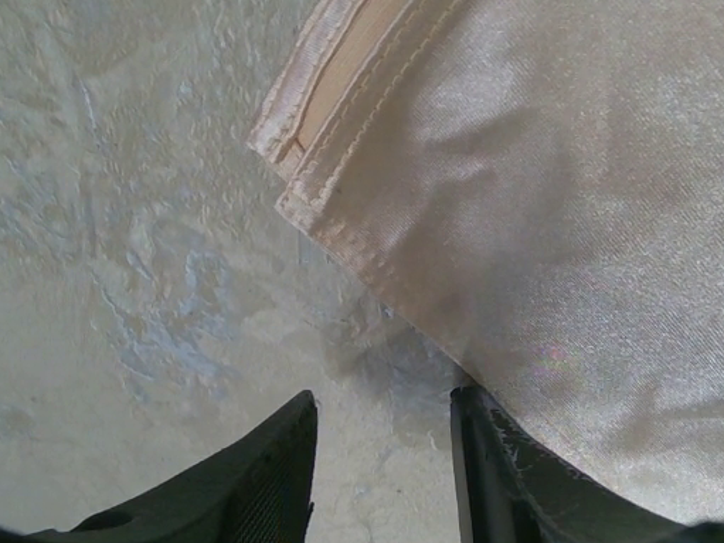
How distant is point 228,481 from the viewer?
9.1 cm

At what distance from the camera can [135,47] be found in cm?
13.3

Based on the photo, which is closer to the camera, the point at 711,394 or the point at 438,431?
the point at 711,394

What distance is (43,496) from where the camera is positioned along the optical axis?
28.1 centimetres

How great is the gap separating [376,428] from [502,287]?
62 mm

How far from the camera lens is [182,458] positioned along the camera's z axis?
0.217m

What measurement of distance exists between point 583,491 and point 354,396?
0.089 meters

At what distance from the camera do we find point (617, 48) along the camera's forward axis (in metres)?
0.096

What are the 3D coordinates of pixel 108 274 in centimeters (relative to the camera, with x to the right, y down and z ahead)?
(-7.0, 0.1, 17.7)

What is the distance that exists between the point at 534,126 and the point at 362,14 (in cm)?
3.6

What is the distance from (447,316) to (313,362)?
1.70 inches

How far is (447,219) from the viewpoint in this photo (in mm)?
126

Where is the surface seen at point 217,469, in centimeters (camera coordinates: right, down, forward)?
(-2.2, 3.1, 9.6)

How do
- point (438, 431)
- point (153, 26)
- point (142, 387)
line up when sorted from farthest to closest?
point (142, 387) → point (438, 431) → point (153, 26)

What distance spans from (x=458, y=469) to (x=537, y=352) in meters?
0.039

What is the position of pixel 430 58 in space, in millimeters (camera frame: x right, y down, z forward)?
(12, -38, 109)

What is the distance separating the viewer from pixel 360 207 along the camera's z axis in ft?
0.430

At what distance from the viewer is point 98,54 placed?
0.451ft

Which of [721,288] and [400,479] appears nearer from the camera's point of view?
[721,288]

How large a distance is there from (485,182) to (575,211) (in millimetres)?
18

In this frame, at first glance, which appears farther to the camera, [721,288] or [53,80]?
[53,80]

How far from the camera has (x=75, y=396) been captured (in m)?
0.220

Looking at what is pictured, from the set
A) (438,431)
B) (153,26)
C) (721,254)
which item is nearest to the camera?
(721,254)
